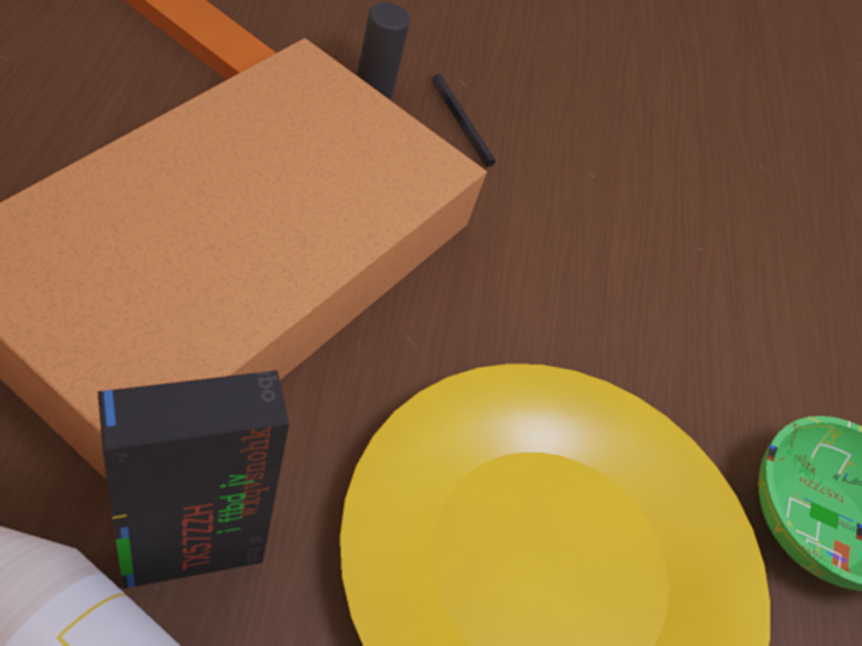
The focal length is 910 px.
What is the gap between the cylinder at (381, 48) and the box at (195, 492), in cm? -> 27.1
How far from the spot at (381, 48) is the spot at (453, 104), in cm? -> 6.1
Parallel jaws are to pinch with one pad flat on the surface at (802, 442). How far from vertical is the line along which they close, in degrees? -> 63
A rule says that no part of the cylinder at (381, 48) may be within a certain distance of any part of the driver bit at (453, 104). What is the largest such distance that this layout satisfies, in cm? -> 2.7
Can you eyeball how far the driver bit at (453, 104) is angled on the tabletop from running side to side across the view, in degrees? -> 65
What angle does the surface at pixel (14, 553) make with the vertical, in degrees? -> 59
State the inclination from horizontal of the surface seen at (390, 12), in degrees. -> 0
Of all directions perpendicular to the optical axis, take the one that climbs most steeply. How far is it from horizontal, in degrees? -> 38
